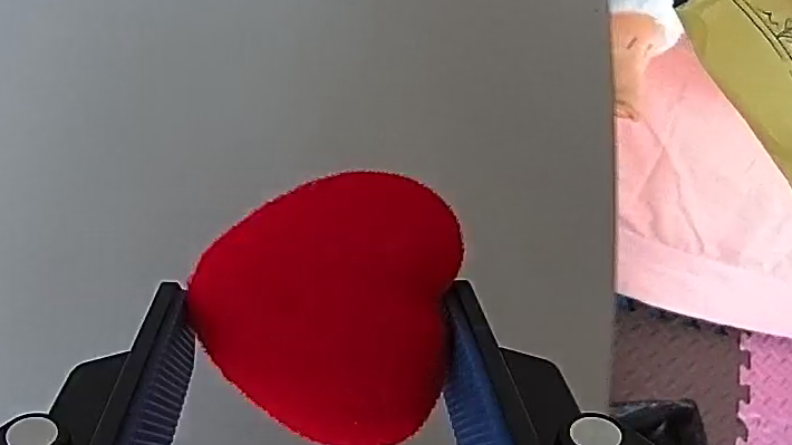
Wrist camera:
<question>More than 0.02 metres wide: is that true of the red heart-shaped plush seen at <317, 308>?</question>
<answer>Yes.</answer>
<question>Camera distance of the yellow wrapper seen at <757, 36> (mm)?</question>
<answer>124 millimetres.</answer>
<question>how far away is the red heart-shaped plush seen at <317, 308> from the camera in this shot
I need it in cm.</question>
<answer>10.3 centimetres.</answer>
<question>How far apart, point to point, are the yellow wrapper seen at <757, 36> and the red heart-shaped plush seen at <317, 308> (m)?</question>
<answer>0.108 metres.</answer>
